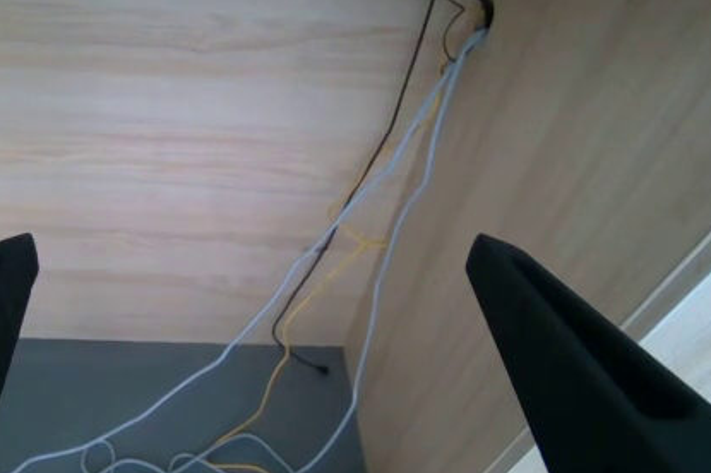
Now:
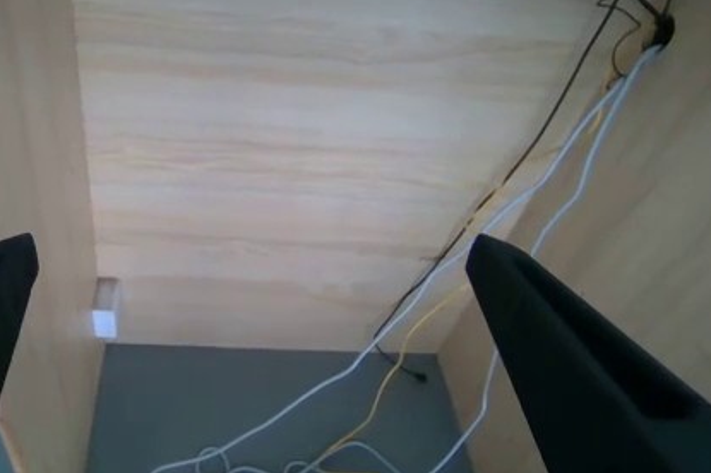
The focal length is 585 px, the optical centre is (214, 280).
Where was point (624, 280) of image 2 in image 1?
[461, 265]
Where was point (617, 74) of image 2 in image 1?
[448, 58]
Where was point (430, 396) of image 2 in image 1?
[332, 389]
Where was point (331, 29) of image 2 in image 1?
[160, 18]
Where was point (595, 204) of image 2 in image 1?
[442, 190]
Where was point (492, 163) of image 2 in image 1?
[354, 152]
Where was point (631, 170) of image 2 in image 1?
[465, 154]
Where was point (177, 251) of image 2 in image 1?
[58, 242]
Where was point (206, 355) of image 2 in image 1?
[107, 348]
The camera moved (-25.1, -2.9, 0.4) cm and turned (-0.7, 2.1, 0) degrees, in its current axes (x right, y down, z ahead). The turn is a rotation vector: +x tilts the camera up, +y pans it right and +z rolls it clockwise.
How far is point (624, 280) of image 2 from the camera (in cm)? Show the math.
Same point in image 1: (461, 265)
Lens distortion: small
With the camera's turn undone = (461, 265) rotated by (0.7, -2.1, 0) degrees = (436, 258)
Parallax in x = 436 − 624 = -188 px
Pixels from centre = 436 − 214 = 222 px
Depth = (focal length × move right − pixels from centre × move ahead) ÷ parallax = (585 × (-25.1) − 222 × 0.4) ÷ (-188) = (-14683.5 − 88.8) ÷ (-188) = -14772.3 ÷ (-188) = 78.6 cm
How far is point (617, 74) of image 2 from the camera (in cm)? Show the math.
Same point in image 1: (448, 58)
Lens distortion: small
With the camera's turn undone = (448, 58) rotated by (0.7, -2.1, 0) degrees = (425, 53)
Parallax in x = 425 − 617 = -192 px
Pixels from centre = 425 − 214 = 211 px
Depth = (focal length × move right − pixels from centre × move ahead) ÷ parallax = (585 × (-25.1) − 211 × 0.4) ÷ (-192) = (-14683.5 − 84.4) ÷ (-192) = -14767.9 ÷ (-192) = 76.9 cm
